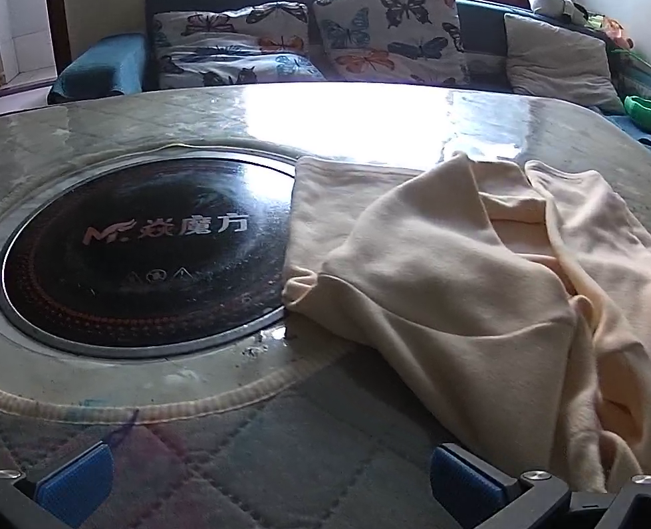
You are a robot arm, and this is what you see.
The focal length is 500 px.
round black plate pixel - (135, 252)
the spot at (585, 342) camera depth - 18.1 cm.
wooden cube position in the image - No wooden cube in view.
